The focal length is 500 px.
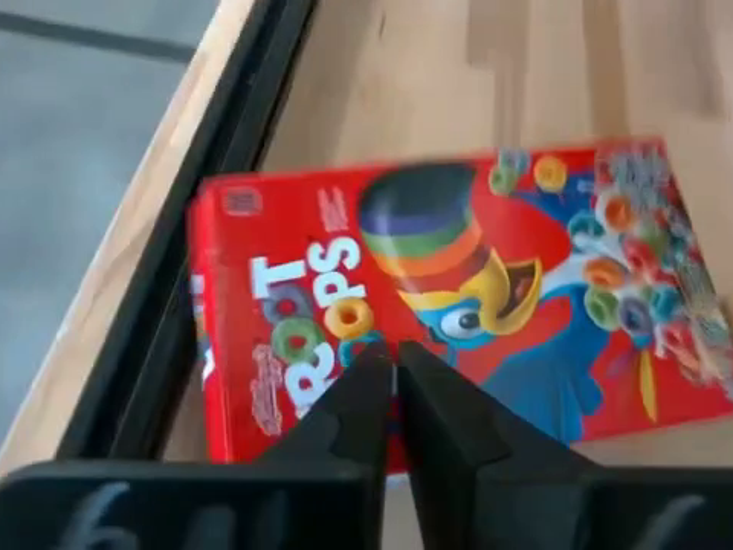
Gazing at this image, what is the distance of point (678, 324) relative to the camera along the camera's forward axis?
0.126 meters

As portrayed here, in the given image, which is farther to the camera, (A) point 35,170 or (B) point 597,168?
(A) point 35,170

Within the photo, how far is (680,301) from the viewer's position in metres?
0.128

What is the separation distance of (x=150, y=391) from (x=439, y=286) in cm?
8.4

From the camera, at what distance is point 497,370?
0.115 meters

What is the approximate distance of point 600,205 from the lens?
132 mm

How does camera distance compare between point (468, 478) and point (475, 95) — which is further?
point (475, 95)

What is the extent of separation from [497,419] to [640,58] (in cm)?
21.8

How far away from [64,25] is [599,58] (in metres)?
1.622

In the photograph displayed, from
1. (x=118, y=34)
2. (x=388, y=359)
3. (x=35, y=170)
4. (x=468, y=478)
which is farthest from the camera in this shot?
(x=118, y=34)

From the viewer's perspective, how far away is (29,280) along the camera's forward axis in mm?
1028

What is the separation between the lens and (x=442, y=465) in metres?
0.071

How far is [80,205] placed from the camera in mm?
1116

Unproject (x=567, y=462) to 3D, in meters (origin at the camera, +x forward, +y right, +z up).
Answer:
(0.059, 0.024, -0.022)

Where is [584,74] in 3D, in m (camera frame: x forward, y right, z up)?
(0.215, 0.094, 0.087)

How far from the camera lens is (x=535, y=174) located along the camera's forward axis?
13.1cm
